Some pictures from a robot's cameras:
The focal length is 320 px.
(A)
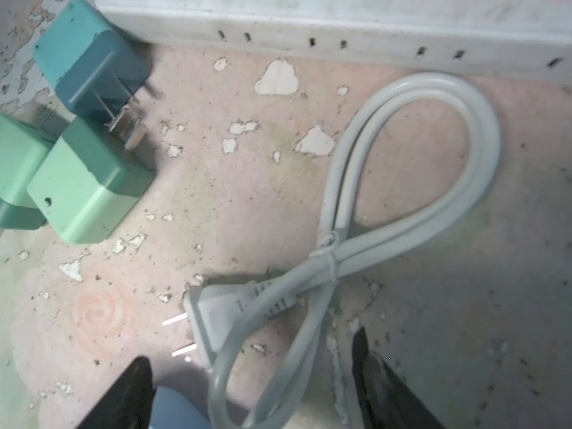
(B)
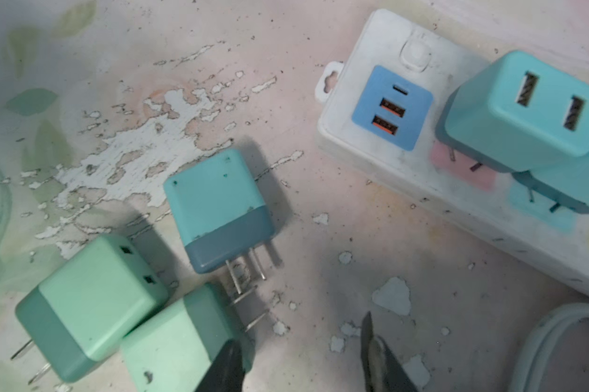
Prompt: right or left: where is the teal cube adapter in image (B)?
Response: right

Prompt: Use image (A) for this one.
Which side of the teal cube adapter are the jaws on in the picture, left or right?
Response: right

